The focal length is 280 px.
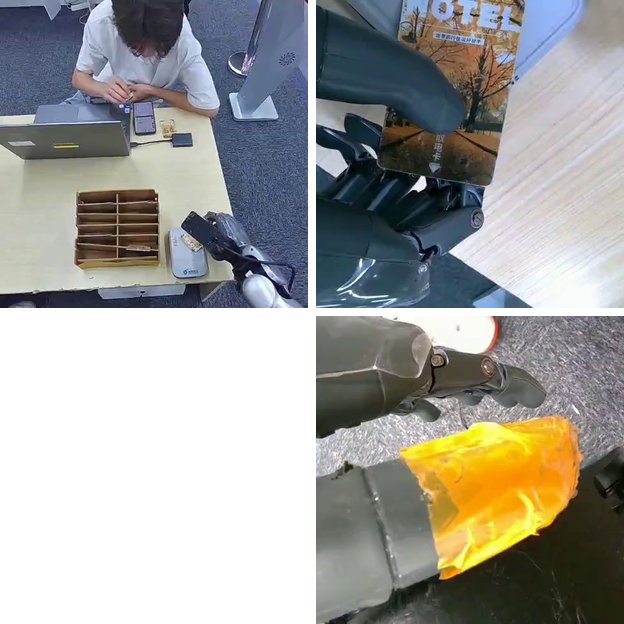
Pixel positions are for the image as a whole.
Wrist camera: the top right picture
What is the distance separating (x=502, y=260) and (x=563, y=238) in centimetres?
5.9

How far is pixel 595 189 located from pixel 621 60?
0.10 m

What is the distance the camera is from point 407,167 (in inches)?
4.89

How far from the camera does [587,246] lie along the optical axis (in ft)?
0.87

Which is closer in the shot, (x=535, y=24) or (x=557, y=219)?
(x=535, y=24)

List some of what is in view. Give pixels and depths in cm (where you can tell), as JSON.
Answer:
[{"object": "card", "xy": [456, 84]}, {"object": "sensor", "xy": [555, 16], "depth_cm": 14.5}]

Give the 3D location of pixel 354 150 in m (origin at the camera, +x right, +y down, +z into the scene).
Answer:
(-0.061, -0.002, 0.145)

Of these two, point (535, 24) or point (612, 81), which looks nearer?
point (535, 24)

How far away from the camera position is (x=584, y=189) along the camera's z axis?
236 mm

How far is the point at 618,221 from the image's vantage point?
25.5 cm

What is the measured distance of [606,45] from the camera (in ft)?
0.61

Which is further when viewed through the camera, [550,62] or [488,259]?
[488,259]

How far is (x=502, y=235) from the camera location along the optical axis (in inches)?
9.74

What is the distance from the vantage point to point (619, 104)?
205 millimetres

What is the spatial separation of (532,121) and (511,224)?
0.10m

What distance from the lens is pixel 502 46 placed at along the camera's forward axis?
0.390ft

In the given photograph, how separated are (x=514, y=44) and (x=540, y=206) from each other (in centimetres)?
15.5

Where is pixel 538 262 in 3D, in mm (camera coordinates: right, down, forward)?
(65, 104, 267)
